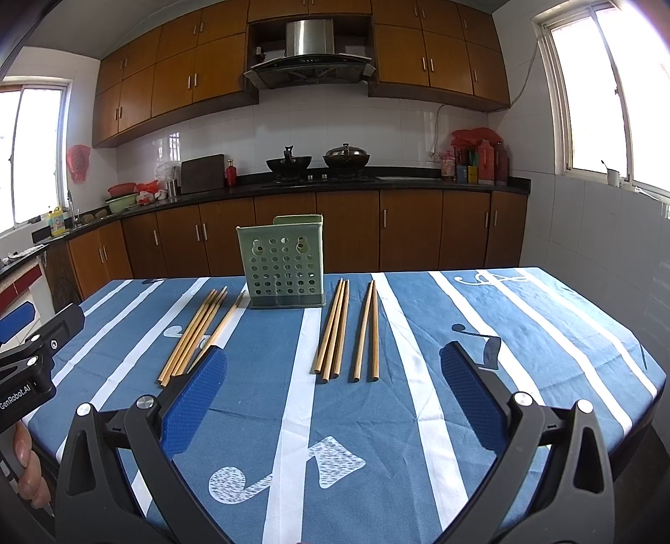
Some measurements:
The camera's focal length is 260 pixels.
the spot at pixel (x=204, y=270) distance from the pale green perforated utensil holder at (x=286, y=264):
58.9 in
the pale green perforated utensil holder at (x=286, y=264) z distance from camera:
15.9 in
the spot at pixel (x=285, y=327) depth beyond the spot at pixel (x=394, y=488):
9.0 in
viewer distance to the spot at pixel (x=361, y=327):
14.5 in
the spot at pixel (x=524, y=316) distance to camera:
14.4 in
